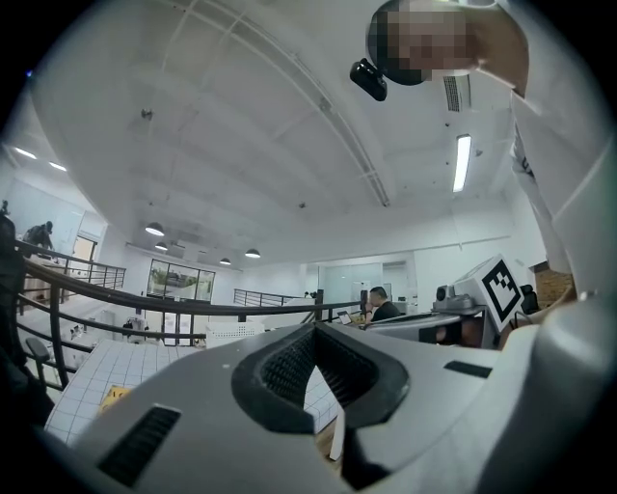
Say the depth of the point near [232, 333].

Approx. 73 cm

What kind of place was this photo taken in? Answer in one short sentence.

It was taken in a bright, white indoor space that looks like an office or workshop.

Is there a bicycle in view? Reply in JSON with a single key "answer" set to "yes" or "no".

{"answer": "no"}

How much more remote from the camera is the point at [237, 229] than the point at [385, 121]?

Approx. 388 cm

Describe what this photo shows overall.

A wide fisheye view looks past a pale gripper with dark, textured jaws into a bright indoor space with white walls and a white ceiling. Dark railings cross the middle, and a box with a black-and-white square marker stands on the right. A person with a blurred-out face leans in at the top right, and another person in dark clothing is farther back.

